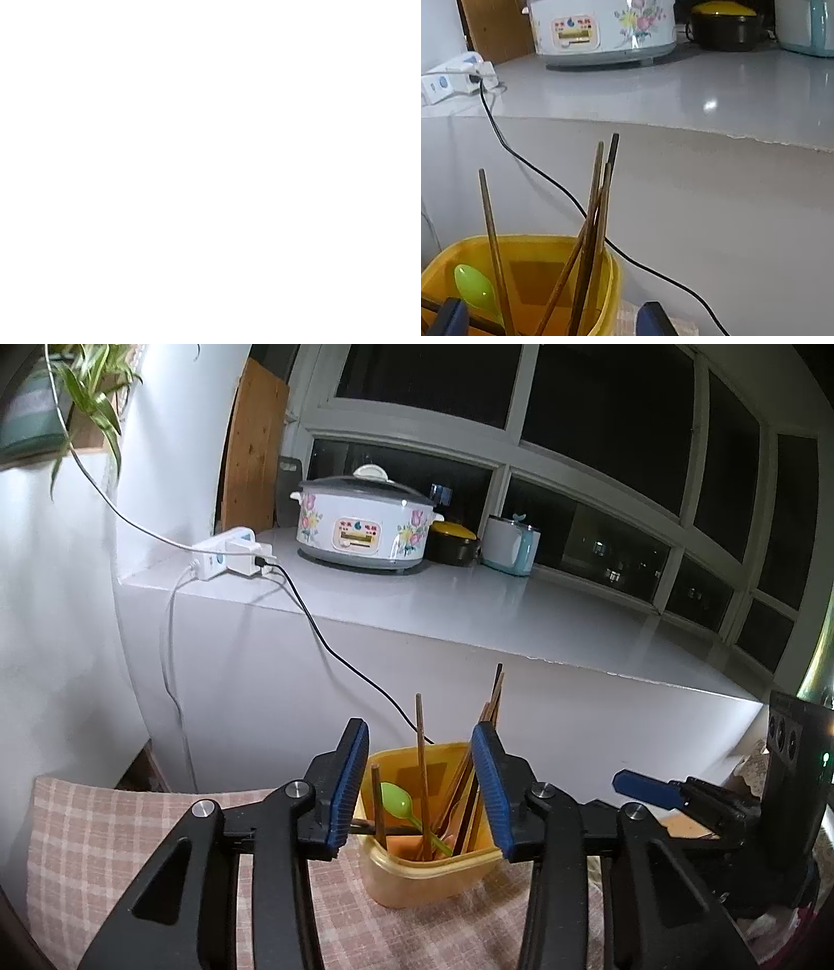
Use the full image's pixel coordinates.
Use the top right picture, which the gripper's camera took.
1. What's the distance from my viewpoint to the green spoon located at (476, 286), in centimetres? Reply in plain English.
From where the picture was taken, the green spoon located at (476, 286) is about 22.8 cm away.
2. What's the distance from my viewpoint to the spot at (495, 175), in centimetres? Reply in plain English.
From where the picture was taken, the spot at (495, 175) is about 43.5 cm away.
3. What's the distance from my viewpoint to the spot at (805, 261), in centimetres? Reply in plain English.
From where the picture was taken, the spot at (805, 261) is about 30.7 cm away.
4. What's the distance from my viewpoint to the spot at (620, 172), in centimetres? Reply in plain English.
From where the picture was taken, the spot at (620, 172) is about 35.7 cm away.
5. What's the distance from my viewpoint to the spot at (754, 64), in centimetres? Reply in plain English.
From where the picture was taken, the spot at (754, 64) is about 55.6 cm away.
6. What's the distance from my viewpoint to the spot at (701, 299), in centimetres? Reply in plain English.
From where the picture was taken, the spot at (701, 299) is about 36.7 cm away.
